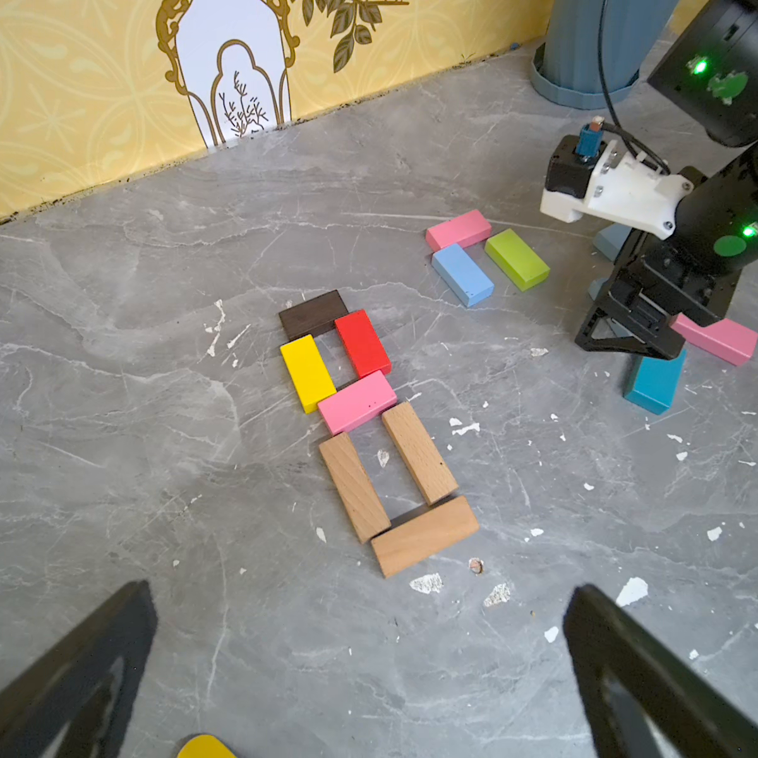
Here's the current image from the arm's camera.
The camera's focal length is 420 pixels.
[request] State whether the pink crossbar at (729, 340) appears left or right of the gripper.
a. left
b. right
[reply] b. right
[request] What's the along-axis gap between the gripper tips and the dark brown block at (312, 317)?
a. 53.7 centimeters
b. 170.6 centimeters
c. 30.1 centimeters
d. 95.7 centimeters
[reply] c. 30.1 centimeters
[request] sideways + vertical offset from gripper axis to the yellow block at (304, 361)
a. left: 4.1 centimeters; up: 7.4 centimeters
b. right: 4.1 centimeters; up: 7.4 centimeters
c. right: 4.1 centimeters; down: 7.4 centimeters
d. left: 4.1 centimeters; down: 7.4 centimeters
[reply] d. left: 4.1 centimeters; down: 7.4 centimeters
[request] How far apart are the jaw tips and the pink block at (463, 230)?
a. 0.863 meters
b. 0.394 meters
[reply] b. 0.394 meters
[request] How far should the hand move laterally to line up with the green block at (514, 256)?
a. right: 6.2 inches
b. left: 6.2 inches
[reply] a. right: 6.2 inches
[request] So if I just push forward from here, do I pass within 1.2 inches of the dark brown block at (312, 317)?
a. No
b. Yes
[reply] a. No
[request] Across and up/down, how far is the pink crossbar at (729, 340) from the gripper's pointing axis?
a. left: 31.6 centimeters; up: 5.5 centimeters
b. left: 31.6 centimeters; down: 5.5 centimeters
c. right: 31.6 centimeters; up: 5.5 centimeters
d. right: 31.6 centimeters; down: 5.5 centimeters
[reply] d. right: 31.6 centimeters; down: 5.5 centimeters
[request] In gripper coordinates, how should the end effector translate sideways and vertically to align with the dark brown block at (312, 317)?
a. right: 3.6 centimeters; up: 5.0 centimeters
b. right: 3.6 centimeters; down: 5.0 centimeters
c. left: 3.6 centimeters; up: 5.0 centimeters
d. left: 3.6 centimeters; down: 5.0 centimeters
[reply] d. left: 3.6 centimeters; down: 5.0 centimeters
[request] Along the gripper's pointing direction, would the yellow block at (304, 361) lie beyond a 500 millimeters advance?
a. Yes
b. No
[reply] b. No
